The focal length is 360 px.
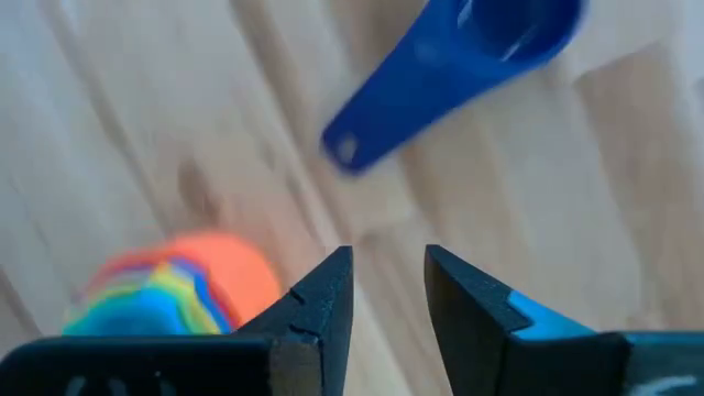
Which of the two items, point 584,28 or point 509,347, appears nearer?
point 509,347

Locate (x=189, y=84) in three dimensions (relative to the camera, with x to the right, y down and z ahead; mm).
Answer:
(-90, -62, 189)

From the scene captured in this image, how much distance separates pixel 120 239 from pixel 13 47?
12.2 centimetres

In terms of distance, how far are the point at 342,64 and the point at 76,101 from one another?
156 millimetres

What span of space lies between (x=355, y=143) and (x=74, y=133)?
16.9 centimetres

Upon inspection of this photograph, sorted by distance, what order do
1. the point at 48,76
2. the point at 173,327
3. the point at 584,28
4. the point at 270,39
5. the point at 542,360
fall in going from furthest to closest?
the point at 48,76 → the point at 270,39 → the point at 584,28 → the point at 173,327 → the point at 542,360

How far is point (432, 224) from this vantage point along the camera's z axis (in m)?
0.18

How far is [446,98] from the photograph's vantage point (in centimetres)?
15.0

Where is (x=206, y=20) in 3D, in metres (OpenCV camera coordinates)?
(-0.078, -0.092, 0.181)

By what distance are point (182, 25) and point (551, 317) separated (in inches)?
8.13

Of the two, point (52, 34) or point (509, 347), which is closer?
point (509, 347)

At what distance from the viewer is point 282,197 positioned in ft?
0.63

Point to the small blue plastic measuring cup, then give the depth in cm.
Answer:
(462, 67), 14.5 cm

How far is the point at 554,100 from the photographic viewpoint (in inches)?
6.41

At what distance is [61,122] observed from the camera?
205 mm

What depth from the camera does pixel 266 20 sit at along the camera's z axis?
17.6 cm

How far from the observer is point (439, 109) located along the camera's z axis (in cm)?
15.2

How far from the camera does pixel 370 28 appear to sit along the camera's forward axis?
0.555ft
